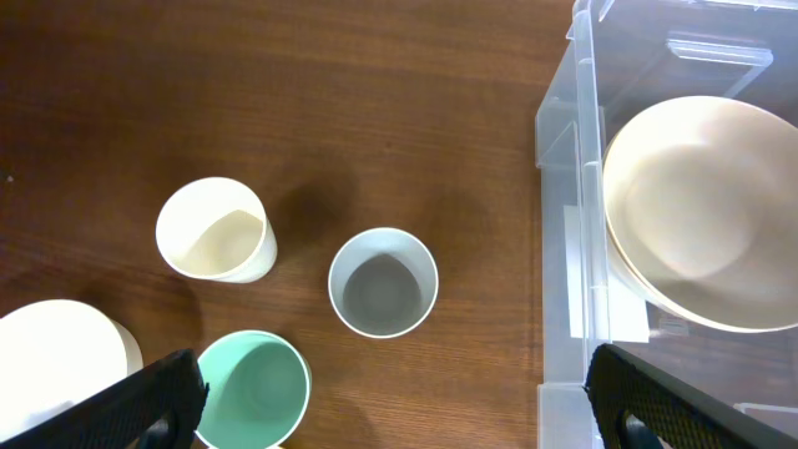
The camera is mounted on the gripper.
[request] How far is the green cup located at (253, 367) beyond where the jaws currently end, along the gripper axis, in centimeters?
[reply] 18
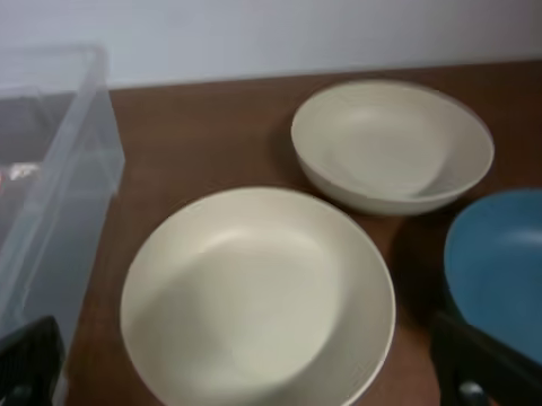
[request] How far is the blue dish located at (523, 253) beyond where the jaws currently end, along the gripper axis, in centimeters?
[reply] 21
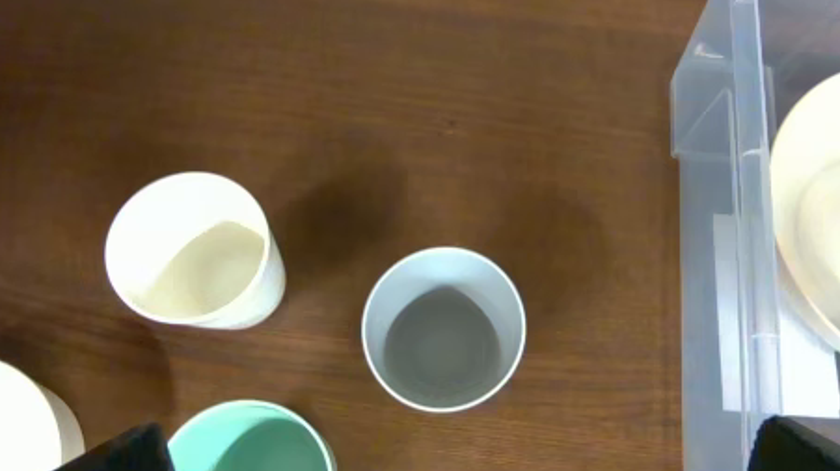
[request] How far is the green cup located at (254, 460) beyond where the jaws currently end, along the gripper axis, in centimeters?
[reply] 18
